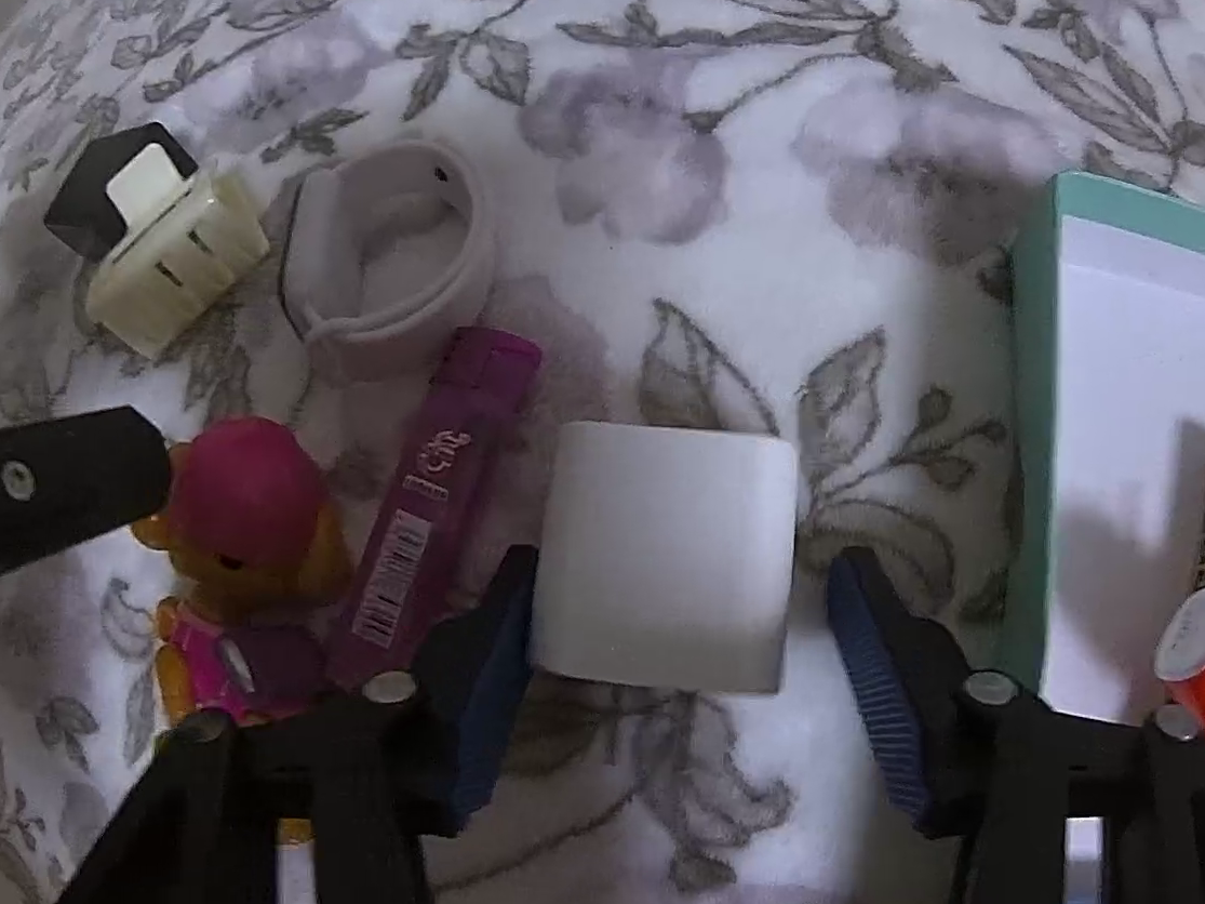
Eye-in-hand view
[request] Can you estimate how wide the white block located at (667, 552) actually is?
[reply] 40 millimeters
